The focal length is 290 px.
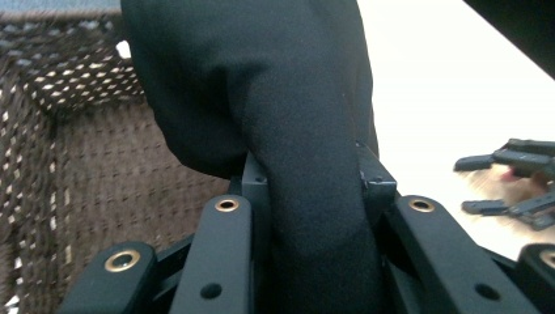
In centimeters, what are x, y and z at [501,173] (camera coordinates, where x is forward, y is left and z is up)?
(38.6, -30.7, -2.2)

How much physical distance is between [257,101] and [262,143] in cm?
1.3

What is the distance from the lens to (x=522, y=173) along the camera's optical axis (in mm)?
363

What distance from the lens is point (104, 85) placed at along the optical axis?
297 millimetres

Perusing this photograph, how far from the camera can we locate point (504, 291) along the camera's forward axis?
0.049 m

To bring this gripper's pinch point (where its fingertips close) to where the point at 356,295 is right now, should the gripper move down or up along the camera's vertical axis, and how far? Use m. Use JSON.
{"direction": "down", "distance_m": 0.035}

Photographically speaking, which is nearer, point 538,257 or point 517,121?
point 538,257

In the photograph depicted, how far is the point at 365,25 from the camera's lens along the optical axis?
442mm

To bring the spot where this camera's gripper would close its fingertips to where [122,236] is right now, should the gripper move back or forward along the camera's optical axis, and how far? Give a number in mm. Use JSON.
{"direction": "forward", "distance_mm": 158}

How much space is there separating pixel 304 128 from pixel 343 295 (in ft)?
0.150

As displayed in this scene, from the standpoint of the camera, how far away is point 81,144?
29.3cm

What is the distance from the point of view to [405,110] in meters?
0.395

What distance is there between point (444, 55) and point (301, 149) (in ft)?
1.577

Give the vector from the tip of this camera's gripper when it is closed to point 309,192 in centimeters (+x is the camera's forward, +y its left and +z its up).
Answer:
(-3.4, 0.1, -0.8)

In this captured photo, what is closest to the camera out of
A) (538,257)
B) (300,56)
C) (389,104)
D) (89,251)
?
(538,257)

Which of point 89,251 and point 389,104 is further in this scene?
point 389,104

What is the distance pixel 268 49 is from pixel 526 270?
0.273 ft

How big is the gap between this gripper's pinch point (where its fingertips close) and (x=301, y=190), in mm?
35

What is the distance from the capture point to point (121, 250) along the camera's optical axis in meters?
0.064

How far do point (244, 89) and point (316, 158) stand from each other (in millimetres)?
31

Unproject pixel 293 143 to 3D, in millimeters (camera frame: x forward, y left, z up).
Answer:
(80, -5, 4)

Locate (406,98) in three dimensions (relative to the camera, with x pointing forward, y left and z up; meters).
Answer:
(0.402, -0.183, 0.083)

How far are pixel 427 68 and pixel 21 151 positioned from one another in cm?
50.6

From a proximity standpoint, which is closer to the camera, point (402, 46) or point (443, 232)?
point (443, 232)

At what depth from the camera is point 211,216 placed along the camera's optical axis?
0.073m

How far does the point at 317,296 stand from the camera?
0.076m

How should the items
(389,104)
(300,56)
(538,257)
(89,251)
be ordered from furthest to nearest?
(389,104)
(89,251)
(300,56)
(538,257)
